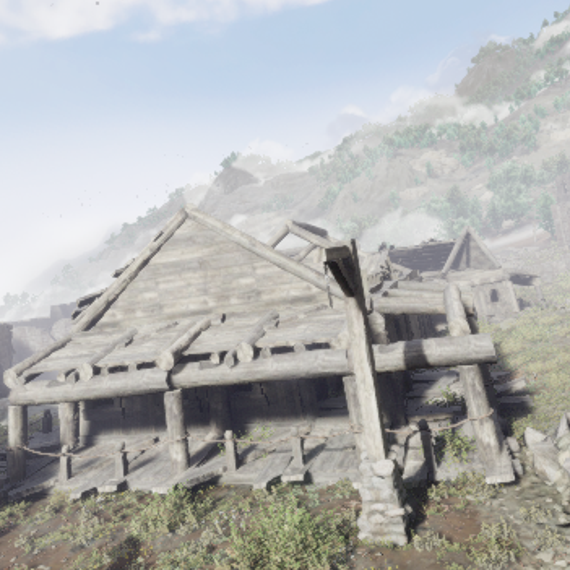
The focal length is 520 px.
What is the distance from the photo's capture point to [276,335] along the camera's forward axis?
12248mm

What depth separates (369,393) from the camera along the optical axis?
851 cm

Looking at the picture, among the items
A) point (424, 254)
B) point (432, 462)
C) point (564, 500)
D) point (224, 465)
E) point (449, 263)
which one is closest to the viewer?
point (564, 500)

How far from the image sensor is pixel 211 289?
47.5 feet

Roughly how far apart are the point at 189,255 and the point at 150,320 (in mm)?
2257

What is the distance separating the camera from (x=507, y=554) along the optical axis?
7584 millimetres

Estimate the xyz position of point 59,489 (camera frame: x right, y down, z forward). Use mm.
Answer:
(-5249, 4765, 12834)

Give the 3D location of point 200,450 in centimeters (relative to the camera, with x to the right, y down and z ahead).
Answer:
(-200, 398, 1302)

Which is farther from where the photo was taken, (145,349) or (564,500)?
(145,349)

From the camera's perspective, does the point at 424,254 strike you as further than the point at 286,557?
Yes

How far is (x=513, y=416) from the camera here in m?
12.7

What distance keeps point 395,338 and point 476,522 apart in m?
6.53

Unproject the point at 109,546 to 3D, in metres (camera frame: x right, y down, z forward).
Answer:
(-3.15, 4.73, 9.98)

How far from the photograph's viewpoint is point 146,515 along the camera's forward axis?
1101cm

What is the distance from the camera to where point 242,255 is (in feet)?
46.1

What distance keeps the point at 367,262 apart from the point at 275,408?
8850 mm

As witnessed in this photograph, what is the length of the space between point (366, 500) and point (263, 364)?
12.8 ft

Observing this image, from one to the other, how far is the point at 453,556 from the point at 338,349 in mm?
4477

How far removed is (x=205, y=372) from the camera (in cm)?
1197

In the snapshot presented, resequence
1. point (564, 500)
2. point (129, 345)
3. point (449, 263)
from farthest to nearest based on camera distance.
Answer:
1. point (449, 263)
2. point (129, 345)
3. point (564, 500)

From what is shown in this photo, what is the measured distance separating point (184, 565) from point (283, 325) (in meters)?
5.63

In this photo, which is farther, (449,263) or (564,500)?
(449,263)

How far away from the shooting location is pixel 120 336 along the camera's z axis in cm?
1434
